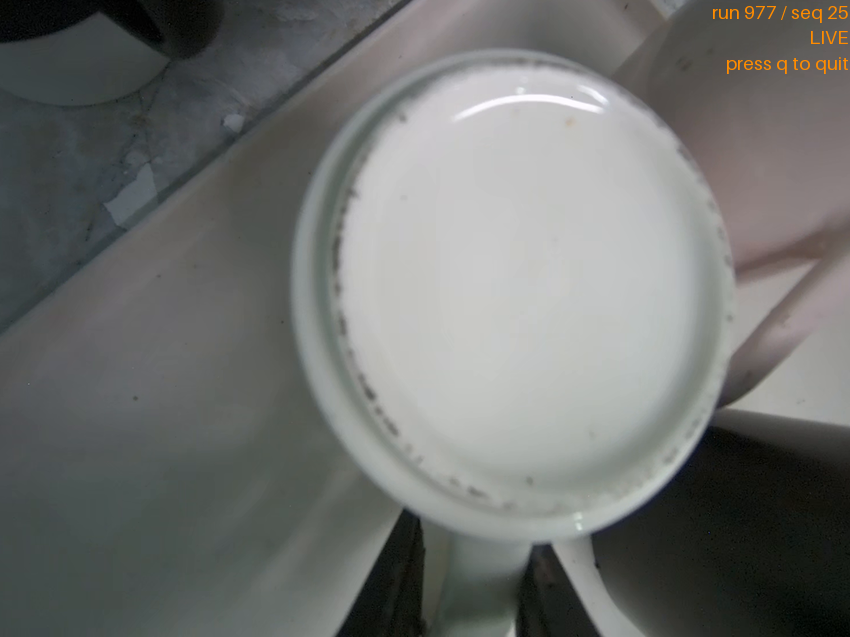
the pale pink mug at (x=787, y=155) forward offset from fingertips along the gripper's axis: 17 millimetres
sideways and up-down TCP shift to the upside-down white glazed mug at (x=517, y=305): Right: 9 millimetres / up: 61 millimetres
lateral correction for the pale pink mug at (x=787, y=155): Right
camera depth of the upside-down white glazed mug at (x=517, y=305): 60 millimetres
